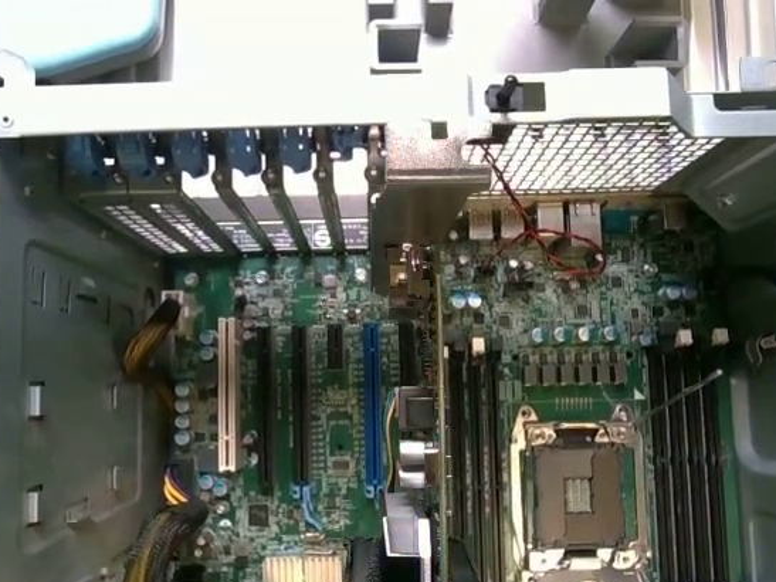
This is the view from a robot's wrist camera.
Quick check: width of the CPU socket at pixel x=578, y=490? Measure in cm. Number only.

7

